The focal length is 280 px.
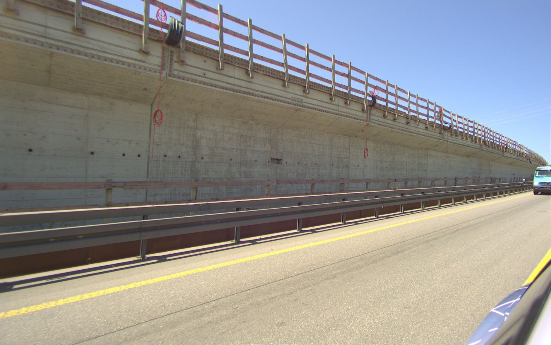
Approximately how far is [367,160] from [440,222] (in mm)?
7332

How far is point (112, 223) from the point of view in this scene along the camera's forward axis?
25.0 ft

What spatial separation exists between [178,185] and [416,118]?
15.5 meters

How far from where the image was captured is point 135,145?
8065 millimetres

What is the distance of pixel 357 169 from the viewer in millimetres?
15090

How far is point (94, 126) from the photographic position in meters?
7.40

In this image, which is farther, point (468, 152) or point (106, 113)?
point (468, 152)

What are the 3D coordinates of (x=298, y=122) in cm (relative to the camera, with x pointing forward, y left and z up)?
(1188, -110, 189)

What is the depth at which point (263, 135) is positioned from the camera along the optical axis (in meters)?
11.0

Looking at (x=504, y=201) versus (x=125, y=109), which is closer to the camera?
(x=125, y=109)

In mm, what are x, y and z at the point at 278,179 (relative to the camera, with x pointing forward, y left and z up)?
(11557, -256, -400)

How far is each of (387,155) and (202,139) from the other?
12.1 meters

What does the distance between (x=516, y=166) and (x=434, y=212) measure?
44.6m

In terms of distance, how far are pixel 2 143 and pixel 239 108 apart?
6.15 m

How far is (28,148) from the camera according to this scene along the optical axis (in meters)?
6.58

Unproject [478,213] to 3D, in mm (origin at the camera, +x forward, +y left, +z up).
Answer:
(10659, -7728, -1598)

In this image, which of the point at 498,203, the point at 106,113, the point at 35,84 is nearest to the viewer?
the point at 35,84

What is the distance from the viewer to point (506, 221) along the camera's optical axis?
8.83 metres

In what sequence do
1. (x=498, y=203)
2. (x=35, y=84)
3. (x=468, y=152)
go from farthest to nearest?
(x=468, y=152)
(x=498, y=203)
(x=35, y=84)

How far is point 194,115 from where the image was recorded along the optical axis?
919cm

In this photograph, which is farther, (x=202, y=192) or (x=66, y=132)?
(x=202, y=192)

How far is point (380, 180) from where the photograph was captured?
548 inches

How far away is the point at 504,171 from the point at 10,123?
4811 centimetres
